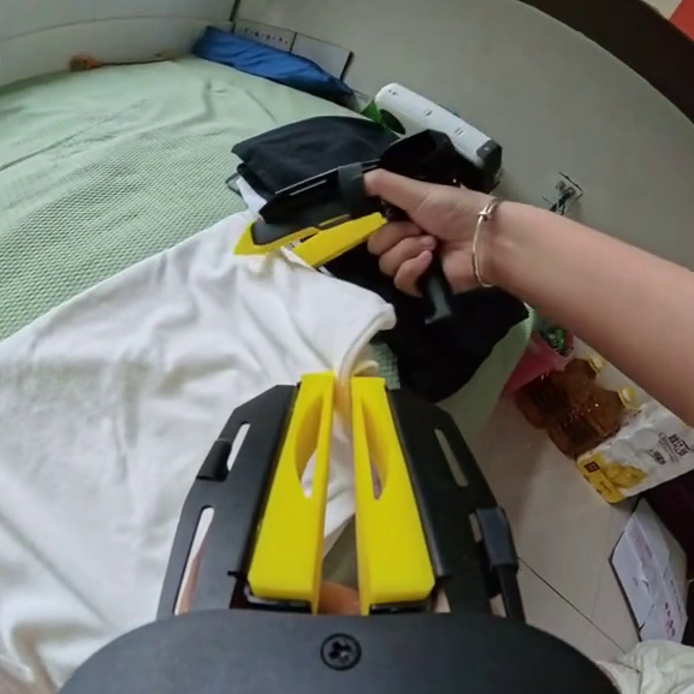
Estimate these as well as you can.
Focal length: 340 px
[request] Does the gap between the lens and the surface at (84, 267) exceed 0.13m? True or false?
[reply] True
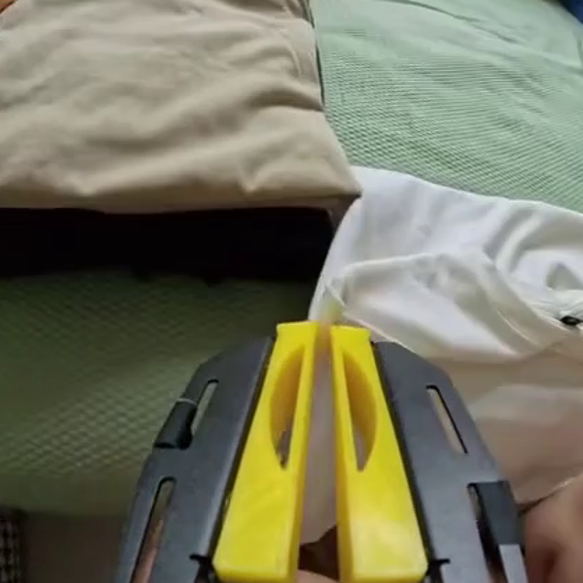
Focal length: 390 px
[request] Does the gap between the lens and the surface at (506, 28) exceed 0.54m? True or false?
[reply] True
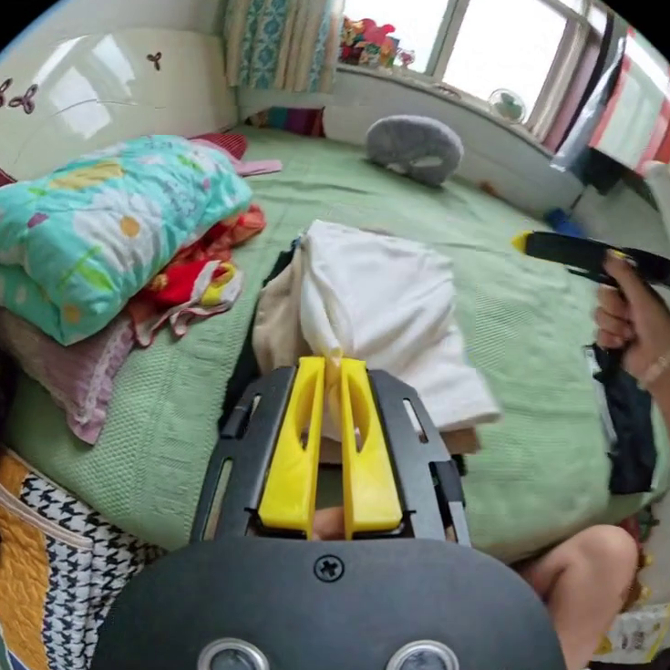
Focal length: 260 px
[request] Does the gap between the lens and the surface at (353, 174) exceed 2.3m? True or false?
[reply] False
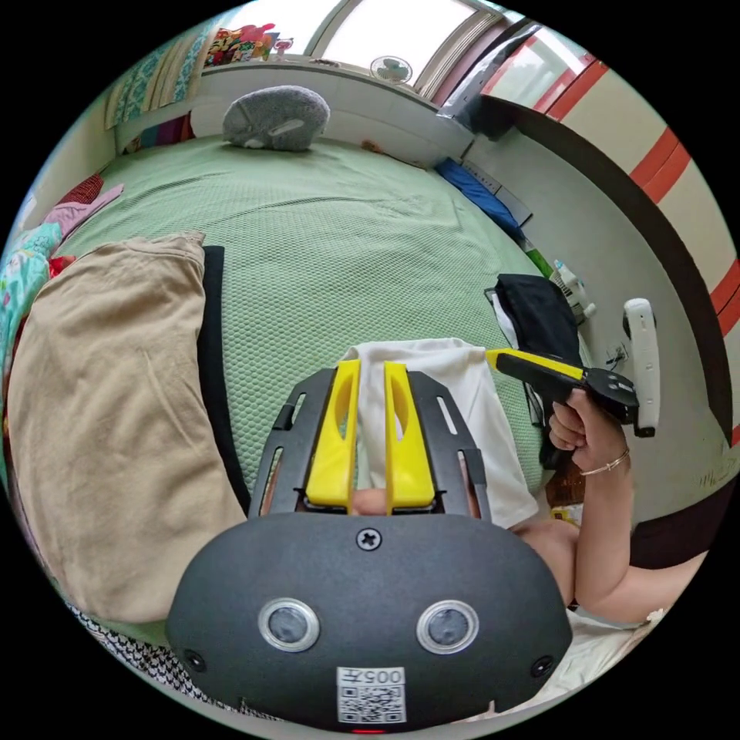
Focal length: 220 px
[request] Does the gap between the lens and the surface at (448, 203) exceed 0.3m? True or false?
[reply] True
